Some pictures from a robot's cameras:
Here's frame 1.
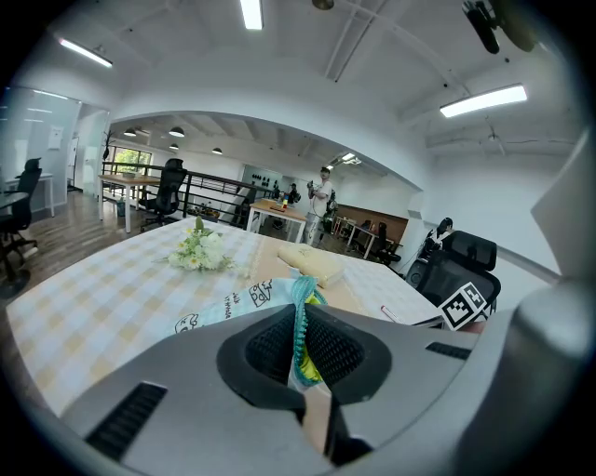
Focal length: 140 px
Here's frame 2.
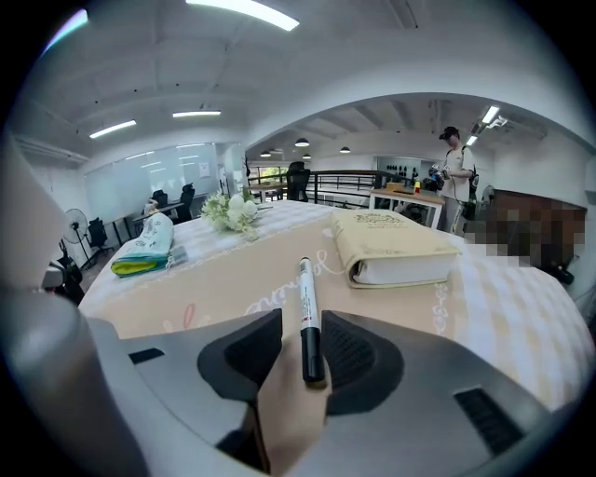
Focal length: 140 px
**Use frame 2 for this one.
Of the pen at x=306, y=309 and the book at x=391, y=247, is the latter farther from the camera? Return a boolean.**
True

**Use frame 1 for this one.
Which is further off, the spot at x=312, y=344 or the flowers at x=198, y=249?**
The flowers at x=198, y=249

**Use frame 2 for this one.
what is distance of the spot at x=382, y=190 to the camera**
5 ft

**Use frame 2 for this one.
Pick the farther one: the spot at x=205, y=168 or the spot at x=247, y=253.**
The spot at x=205, y=168

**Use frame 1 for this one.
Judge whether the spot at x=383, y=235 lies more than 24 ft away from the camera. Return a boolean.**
False

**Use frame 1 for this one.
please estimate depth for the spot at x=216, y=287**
1 ft

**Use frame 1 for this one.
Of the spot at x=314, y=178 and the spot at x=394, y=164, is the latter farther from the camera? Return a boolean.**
False

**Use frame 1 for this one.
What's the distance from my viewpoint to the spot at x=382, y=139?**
8 ft

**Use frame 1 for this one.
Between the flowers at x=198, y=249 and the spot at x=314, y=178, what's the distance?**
17 ft

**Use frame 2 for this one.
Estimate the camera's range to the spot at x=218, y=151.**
13 ft

